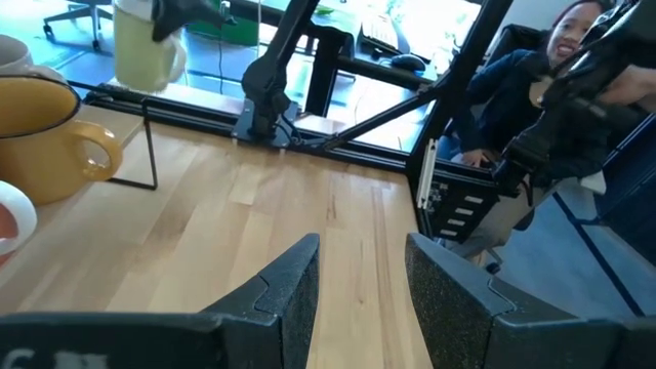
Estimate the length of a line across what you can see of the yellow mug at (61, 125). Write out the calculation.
Physical size ≈ 12.6 cm
Endpoints: (61, 83), (61, 199)
Apparent size = 199 − 83 = 116 px
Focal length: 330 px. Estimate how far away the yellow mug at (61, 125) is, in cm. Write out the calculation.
Depth = focal length × physical size / apparent size = 330 × 12.6 / 116 = 35.8 cm
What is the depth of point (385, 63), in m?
1.161
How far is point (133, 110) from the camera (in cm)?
74.3
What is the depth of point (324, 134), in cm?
80.3
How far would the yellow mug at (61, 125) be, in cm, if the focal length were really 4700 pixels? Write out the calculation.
Depth = focal length × physical size / apparent size = 4700 × 12.6 / 116 = 510.5 cm
